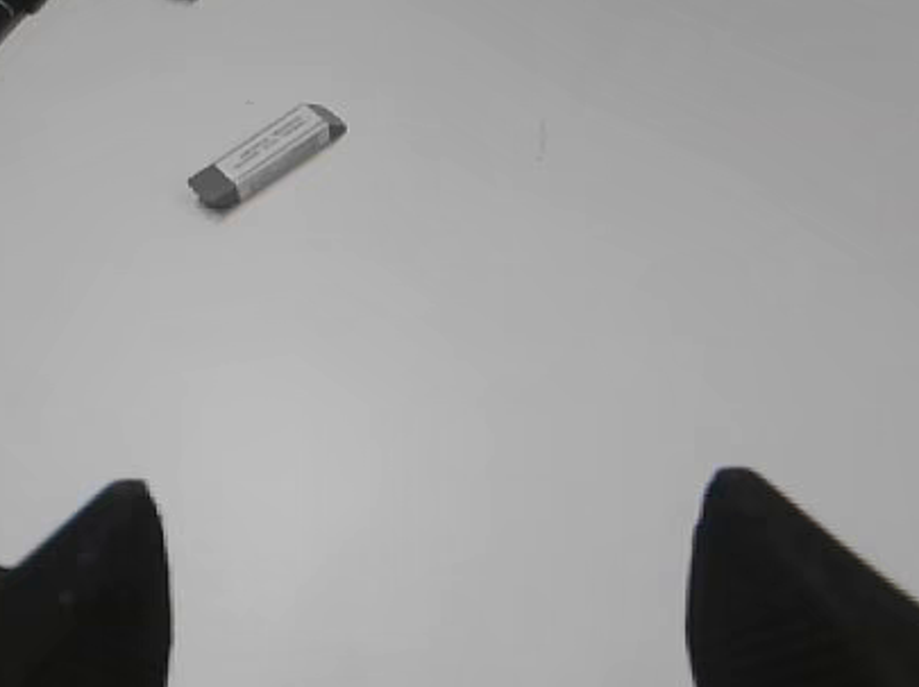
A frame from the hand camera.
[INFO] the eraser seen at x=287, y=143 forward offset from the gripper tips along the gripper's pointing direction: 31.1 centimeters
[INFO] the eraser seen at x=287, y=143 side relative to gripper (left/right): left
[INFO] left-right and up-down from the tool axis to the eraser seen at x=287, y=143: left by 4.9 centimeters; down by 3.6 centimeters
